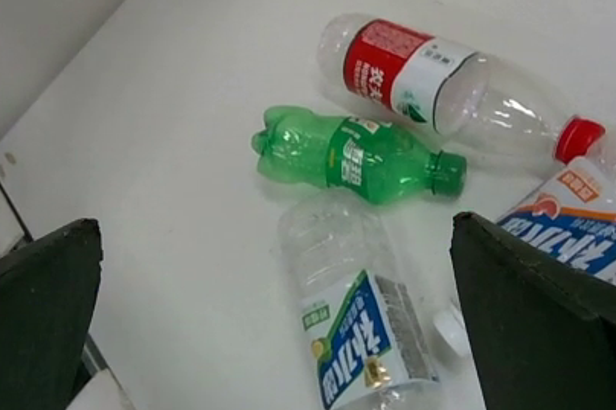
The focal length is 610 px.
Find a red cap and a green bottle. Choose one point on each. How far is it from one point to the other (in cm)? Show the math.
Red cap: pixel (580, 131), depth ~ 36.8 cm
Green bottle: pixel (377, 160), depth ~ 42.4 cm
Gap across the image ~ 11.9 cm
Depth gap = 42.4 - 36.8 = 5.6 cm
Straight-line distance = sqrt(gap across the image**2 + depth gap**2) = sqrt(11.9**2 + 5.6**2) = 13.2 cm
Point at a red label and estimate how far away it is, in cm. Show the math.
Location: (383, 46)
Edge pixels: (359, 94), (400, 26)
Size in the image = sqrt((400 - 359)**2 + (94 - 26)**2) = 79 px
Real size ~ 6.0 cm
Depth = focal length * real size / size in the image = 610 * 6.0 / 79 = 46.3 cm
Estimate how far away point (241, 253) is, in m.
0.497
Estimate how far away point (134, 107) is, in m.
0.655
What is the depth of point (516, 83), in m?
0.405
